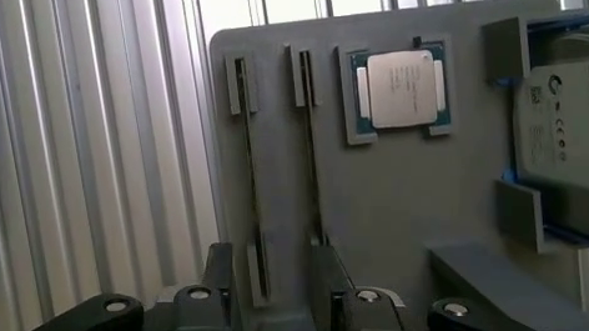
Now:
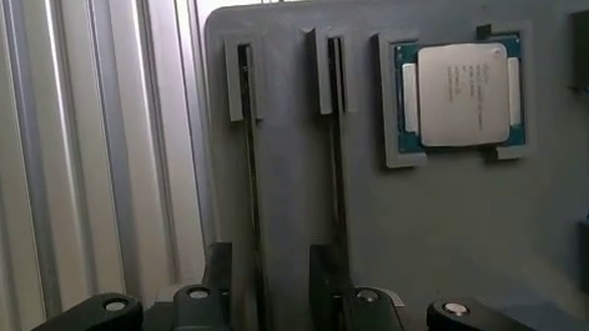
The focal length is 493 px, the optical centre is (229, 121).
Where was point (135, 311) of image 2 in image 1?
on the gripper
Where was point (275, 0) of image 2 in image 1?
[261, 22]
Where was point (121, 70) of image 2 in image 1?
[148, 80]
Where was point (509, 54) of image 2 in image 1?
[435, 58]
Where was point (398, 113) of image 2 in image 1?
[355, 104]
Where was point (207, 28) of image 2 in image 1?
[212, 45]
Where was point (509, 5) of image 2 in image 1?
[434, 21]
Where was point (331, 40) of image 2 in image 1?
[301, 53]
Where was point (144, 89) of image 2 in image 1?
[165, 93]
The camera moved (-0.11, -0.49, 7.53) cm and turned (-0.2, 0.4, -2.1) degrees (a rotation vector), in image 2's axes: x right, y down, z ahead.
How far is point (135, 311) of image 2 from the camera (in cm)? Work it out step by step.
Match in image 1: it moves with the camera, so can't triangulate
Depth ≈ 10.1 cm
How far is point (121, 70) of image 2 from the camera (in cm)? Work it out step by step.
Match in image 1: (148, 80)
Lens distortion: small
With the camera's turn undone = (148, 80) rotated by (0.2, -0.4, 2.1) degrees = (146, 75)
Disparity in x = 146 - 121 = 25 px
Pixels from centre = 146 - 229 = -83 px
Depth = (focal length * move right - pixels from centre * move ahead) / disparity = (493 * (-0.11) - (-83) * 7.53) / 25 = (-54.23 - (-624.99)) / 25 = 570.76 / 25 = 22.8 cm
